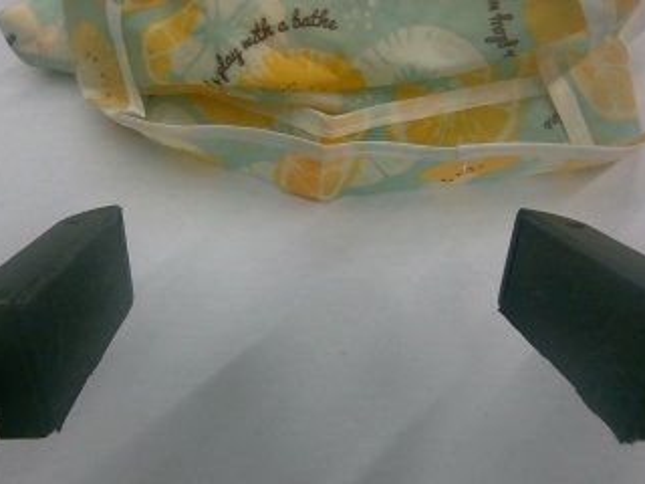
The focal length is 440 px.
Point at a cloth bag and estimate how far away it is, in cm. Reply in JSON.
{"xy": [343, 91], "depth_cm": 13.7}
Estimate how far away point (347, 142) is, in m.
0.140
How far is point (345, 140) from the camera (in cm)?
13.9
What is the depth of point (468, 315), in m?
0.124
